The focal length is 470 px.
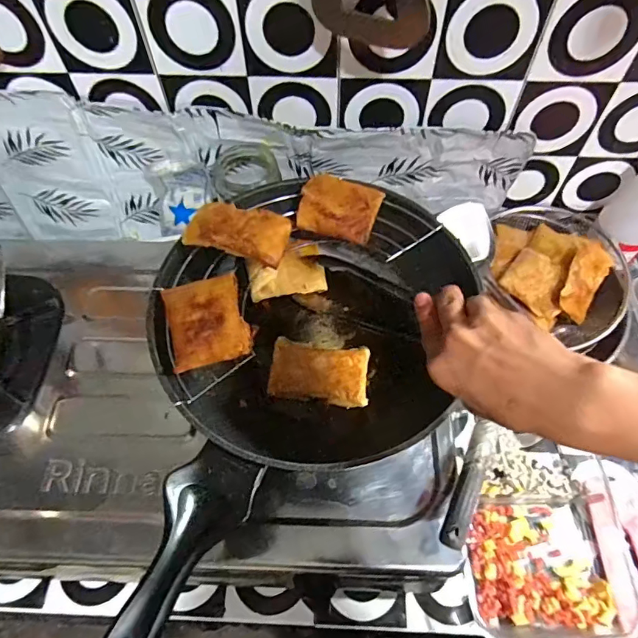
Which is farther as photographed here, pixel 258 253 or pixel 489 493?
pixel 489 493

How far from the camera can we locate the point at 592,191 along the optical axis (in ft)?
2.06

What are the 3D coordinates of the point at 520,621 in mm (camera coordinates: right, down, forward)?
(211, 317, 494)

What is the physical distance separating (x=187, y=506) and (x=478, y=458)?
0.27 m

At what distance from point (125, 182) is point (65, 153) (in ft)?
0.26

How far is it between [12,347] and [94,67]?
324 mm

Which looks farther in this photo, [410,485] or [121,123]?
[121,123]

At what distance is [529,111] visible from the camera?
0.54 metres

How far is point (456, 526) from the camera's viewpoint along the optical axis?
39.4cm

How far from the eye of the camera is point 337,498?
0.47 m

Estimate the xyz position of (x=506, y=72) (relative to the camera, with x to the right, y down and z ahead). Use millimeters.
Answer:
(195, -256, 492)

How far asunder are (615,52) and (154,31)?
18.08 inches

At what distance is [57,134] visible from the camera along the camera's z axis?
586 millimetres

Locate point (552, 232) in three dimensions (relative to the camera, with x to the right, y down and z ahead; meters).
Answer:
(0.308, -0.115, 0.623)

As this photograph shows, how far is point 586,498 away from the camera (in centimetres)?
55.2

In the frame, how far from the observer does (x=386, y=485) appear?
0.47 m

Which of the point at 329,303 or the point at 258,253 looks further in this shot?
the point at 329,303

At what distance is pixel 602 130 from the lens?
1.791 feet

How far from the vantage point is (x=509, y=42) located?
0.46 meters

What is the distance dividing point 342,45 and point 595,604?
0.63 metres

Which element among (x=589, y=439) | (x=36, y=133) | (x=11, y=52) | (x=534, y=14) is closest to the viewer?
(x=589, y=439)

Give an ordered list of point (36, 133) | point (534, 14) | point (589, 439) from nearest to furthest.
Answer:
point (589, 439), point (534, 14), point (36, 133)

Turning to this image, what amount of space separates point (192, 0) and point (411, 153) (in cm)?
28.2
